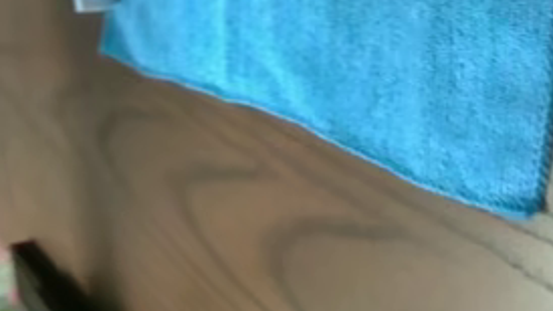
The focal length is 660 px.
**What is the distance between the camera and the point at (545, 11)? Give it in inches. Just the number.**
6

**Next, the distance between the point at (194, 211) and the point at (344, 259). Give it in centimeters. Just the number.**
13

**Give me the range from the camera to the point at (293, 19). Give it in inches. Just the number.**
10

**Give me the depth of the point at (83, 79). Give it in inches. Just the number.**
19

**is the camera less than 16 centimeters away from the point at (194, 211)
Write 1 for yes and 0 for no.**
0

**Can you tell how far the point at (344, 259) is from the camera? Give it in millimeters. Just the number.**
263

